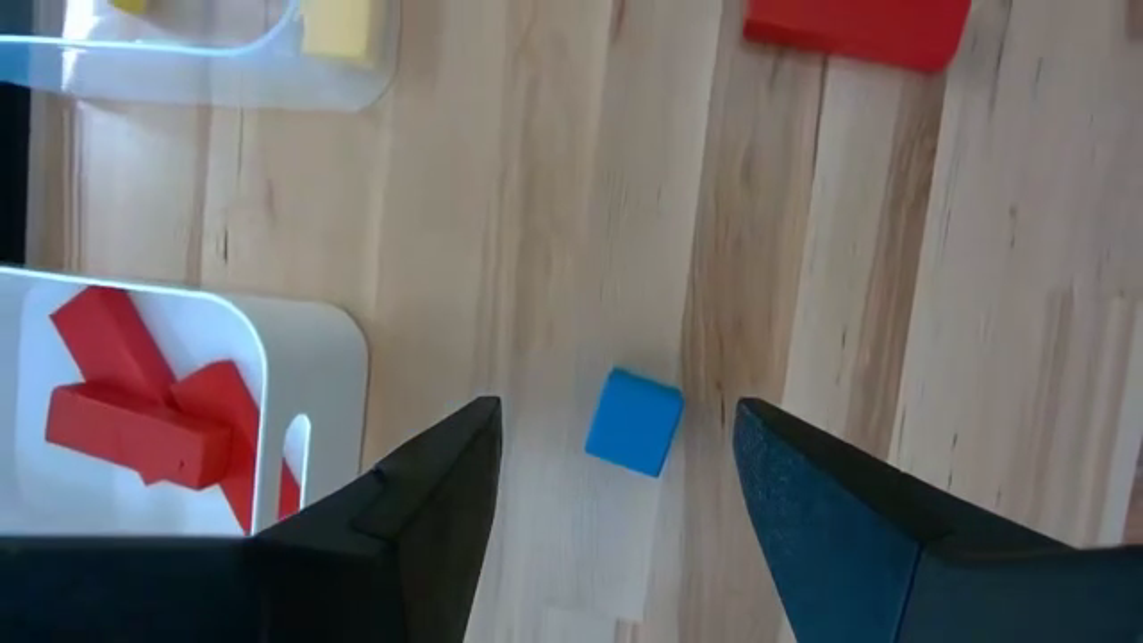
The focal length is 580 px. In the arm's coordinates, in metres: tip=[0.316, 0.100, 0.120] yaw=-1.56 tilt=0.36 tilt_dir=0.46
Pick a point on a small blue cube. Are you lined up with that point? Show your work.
Small blue cube: at (636, 418)
Spot straight below the gripper: (653, 363)
Gap right in the picture ~ -0.005 m
Gap up in the picture ~ -0.019 m
Picture right, in the arm's axes = (cos(yaw), sin(yaw)) = (cos(-1.56), sin(-1.56)) = (0.011, -1.000)
Picture up, in the arm's axes = (-sin(yaw), cos(yaw)) = (1.000, 0.011)
Move = gap right * picture right + gap up * picture up = -0.005 * (0.011, -1.000) + (-0.019) * (1.000, 0.011) = (-0.019, 0.005) m
Target = tip + move = (0.316, 0.100) + (-0.019, 0.005) = (0.297, 0.105) m
Length of the move = sqrt((-0.019)**2 + 0.005**2) = 0.01965 m
Lined up (within 0.02 m)? 0.01965 < 0.02, so yes
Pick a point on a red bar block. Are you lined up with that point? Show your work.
Red bar block: at (113, 425)
Spot straight below the gripper: (653, 363)
Gap right in the picture ~ -0.226 m
Gap up in the picture ~ -0.026 m
Picture right, in the arm's axes = (cos(yaw), sin(yaw)) = (cos(-1.56), sin(-1.56)) = (0.011, -1.000)
Picture up, in the arm's axes = (-sin(yaw), cos(yaw)) = (1.000, 0.011)
Move = gap right * picture right + gap up * picture up = -0.226 * (0.011, -1.000) + (-0.026) * (1.000, 0.011) = (-0.028, 0.226) m
Target = tip + move = (0.316, 0.100) + (-0.028, 0.226) = (0.288, 0.326) m
Length of the move = sqrt((-0.028)**2 + 0.226**2) = 0.228 m
Lined up (within 0.02 m)? 0.228 >= 0.02, so no
